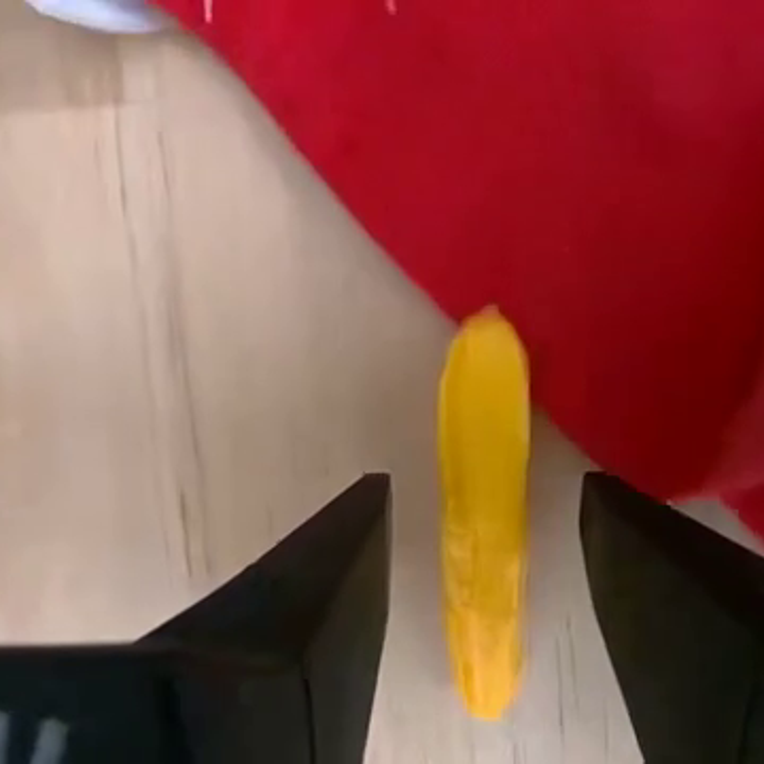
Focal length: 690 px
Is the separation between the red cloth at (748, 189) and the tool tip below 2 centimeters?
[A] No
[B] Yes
A
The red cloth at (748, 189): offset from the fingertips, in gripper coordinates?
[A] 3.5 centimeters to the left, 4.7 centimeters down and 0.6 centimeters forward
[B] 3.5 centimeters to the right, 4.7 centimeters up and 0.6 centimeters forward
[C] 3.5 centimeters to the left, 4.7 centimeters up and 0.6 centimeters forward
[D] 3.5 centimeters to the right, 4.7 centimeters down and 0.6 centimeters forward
B
